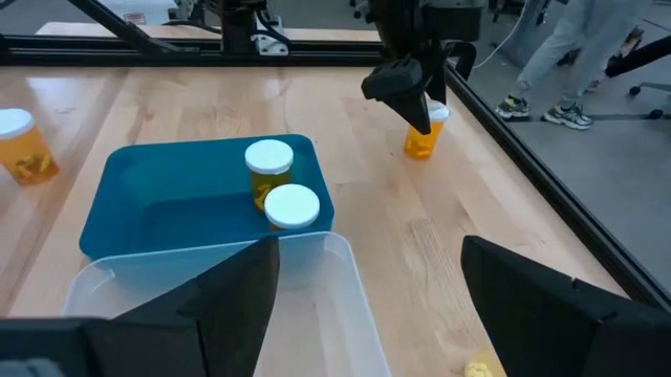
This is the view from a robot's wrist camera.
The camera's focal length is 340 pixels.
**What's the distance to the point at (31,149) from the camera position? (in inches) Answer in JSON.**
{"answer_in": 13.3}

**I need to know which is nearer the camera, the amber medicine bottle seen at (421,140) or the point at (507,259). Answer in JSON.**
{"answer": "point at (507,259)"}

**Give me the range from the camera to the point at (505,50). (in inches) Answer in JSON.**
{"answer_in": 117.7}

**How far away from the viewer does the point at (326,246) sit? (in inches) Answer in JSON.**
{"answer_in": 10.5}

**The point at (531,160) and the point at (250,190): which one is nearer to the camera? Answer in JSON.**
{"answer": "point at (250,190)"}

